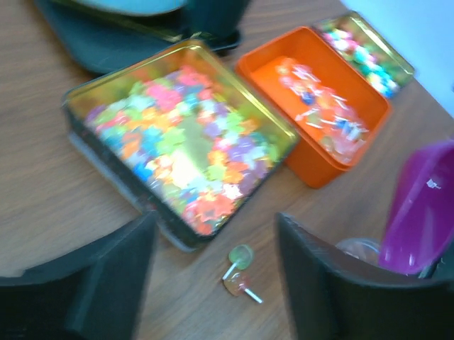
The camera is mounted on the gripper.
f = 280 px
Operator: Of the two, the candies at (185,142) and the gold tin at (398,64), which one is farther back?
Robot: The more distant is the gold tin.
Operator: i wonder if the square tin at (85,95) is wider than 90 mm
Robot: yes
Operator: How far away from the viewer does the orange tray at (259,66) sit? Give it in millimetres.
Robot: Its depth is about 413 mm.
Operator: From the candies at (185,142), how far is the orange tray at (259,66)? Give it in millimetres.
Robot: Somewhere around 193 mm.
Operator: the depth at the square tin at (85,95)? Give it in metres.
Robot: About 0.243 m from the camera.
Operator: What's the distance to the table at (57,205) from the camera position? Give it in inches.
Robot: Close to 9.2 in.
